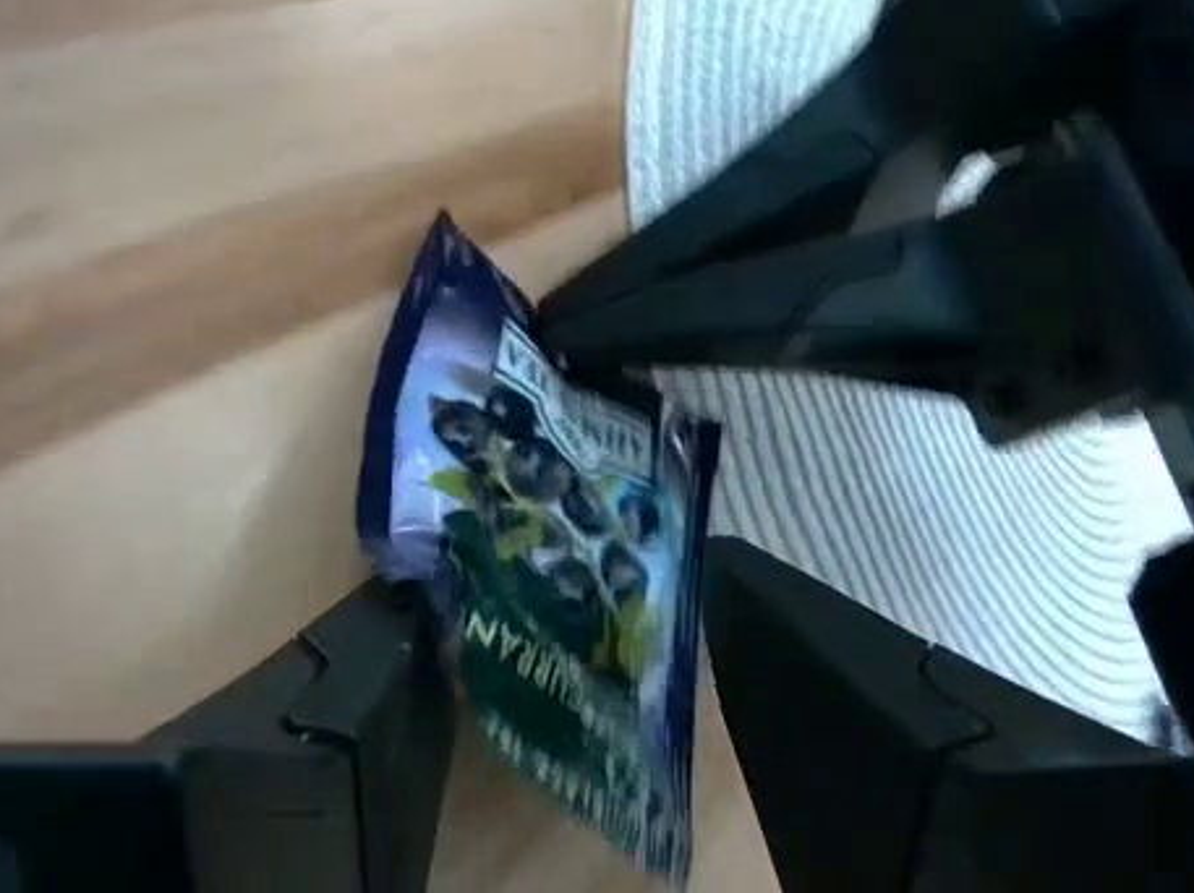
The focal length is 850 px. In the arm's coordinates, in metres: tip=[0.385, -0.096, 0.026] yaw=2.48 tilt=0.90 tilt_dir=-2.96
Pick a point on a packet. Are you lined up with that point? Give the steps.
Packet: at (557, 580)
Where the gripper would land if lowered vertically: (563, 582)
Error right in the picture: about -0.001 m
Error up in the picture: about 0.000 m
Picture right, in the arm's axes = (cos(yaw), sin(yaw)) = (cos(2.48), sin(2.48)) = (-0.789, 0.614)
Picture up, in the arm's axes = (-sin(yaw), cos(yaw)) = (-0.614, -0.789)
Move = error right * picture right + error up * picture up = -0.001 * (-0.789, 0.614) + 0.000 * (-0.614, -0.789) = (0.001, -0.001) m
Target = tip + move = (0.385, -0.096) + (0.001, -0.001) = (0.386, -0.097) m
Distance to move = sqrt(0.001^2 + (-0.001)^2) = 0.001 m
Lined up (within 0.02 m)? 0.001 < 0.02, so yes
